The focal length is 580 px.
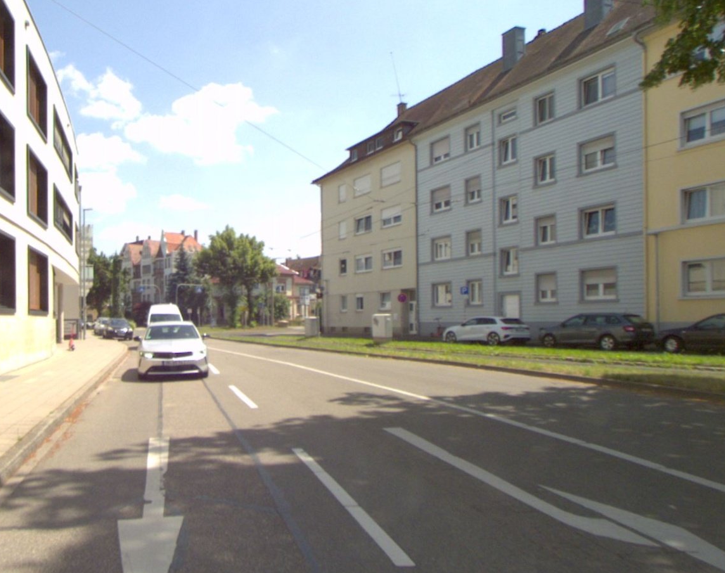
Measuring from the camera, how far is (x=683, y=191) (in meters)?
28.6

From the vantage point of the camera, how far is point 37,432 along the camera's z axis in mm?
6835

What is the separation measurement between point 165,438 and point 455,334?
25683mm

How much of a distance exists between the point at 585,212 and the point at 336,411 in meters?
25.5

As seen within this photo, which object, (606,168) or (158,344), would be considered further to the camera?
(606,168)

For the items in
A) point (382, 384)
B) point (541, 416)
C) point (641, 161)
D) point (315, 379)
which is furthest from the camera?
point (641, 161)

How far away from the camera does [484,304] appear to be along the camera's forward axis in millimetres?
36949

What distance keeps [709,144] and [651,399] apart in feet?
65.6

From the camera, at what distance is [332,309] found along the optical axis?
50697mm

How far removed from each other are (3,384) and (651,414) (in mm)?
12113

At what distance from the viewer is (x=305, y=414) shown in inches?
360

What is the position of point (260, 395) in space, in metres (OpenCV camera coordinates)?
(-2.06, 2.15, 11.16)

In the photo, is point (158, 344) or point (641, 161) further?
point (641, 161)

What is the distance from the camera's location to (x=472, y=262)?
124ft

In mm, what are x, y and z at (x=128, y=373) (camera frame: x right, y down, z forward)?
(-7002, 2581, 16098)

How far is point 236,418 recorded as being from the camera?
8779 millimetres

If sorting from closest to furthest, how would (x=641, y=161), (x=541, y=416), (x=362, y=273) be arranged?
(x=541, y=416)
(x=641, y=161)
(x=362, y=273)

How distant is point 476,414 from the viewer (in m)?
9.38

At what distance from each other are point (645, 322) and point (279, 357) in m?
13.7

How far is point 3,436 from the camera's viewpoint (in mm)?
6432

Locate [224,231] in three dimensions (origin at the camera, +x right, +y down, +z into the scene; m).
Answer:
(-16.36, -6.50, 66.17)

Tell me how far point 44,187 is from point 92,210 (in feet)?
61.3

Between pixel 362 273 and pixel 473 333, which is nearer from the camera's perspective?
pixel 473 333
